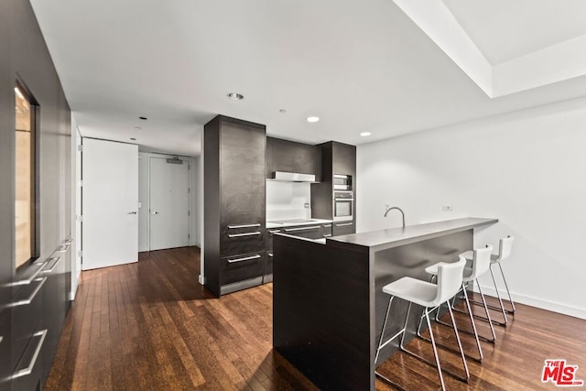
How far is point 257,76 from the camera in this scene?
216 cm

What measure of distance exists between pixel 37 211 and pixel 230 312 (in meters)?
1.96

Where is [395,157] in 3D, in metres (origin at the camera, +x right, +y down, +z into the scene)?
(1.85, -0.70, 4.41)

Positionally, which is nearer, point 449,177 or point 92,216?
point 449,177

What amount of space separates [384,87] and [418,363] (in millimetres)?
2435

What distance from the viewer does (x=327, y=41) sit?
1666 mm

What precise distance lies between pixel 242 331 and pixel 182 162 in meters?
5.11

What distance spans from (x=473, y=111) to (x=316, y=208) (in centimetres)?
296

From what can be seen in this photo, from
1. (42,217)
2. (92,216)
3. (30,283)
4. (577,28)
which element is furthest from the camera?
(92,216)

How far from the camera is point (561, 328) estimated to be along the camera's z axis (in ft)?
8.04

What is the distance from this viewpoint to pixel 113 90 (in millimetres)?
2441

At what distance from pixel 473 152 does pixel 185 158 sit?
20.2 feet

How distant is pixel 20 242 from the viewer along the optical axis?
132 cm

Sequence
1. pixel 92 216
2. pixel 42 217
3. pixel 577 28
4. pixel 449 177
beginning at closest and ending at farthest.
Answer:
pixel 42 217, pixel 577 28, pixel 449 177, pixel 92 216

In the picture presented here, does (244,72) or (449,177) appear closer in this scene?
(244,72)

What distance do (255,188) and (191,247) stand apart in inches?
148

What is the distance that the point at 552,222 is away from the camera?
9.29 ft

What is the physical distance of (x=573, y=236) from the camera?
8.89 feet

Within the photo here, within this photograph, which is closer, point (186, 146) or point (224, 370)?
point (224, 370)

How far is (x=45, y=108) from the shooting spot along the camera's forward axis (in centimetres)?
172

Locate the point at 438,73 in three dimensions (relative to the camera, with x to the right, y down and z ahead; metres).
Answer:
(1.26, -1.05, 2.11)

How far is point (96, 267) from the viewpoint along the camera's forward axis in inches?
175

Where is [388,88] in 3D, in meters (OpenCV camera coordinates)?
(0.95, -1.06, 2.41)
